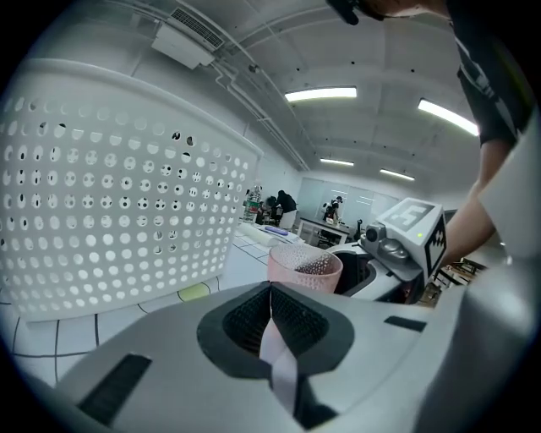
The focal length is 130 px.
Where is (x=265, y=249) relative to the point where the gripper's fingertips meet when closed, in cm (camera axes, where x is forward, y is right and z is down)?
(27.1, -1.9, 4.4)

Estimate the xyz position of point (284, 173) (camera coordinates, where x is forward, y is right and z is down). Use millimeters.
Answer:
(4817, 589, -1737)

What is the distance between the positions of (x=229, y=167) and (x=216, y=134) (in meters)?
0.042

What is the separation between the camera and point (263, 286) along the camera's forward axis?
0.102 m

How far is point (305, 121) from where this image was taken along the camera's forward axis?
3.440 m

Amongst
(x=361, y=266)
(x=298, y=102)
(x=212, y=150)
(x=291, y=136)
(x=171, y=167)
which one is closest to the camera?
(x=171, y=167)

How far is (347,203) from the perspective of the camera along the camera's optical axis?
15.575ft

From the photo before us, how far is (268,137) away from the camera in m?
3.557

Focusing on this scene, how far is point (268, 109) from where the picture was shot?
282.6 centimetres

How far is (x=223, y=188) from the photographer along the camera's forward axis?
15.5 cm

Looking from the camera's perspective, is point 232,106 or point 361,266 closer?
point 361,266

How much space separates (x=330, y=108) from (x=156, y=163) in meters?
4.142

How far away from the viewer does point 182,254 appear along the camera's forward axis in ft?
0.430

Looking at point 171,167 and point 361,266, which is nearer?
point 171,167

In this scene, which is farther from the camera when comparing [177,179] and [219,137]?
[219,137]

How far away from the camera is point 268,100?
2.629 metres

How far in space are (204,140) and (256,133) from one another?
3.810m

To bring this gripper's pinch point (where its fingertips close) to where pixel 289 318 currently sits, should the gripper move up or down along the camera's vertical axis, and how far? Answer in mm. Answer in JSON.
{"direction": "down", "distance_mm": 25}

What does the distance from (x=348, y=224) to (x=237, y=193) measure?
551.3 cm

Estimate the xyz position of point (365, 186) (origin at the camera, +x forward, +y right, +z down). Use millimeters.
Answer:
(4396, 3915, -1288)

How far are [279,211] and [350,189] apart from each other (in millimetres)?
3149

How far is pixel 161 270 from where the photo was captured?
11.2 centimetres

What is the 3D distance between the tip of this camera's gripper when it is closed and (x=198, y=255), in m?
0.110

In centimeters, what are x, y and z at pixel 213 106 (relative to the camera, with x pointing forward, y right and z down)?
(199.1, -114.8, -230.3)

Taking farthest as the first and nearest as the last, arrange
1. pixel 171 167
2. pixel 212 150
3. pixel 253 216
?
pixel 253 216 > pixel 212 150 > pixel 171 167

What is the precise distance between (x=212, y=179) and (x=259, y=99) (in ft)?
12.221

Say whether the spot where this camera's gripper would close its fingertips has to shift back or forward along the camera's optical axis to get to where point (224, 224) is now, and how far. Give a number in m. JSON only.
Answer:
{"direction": "forward", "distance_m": 0.066}
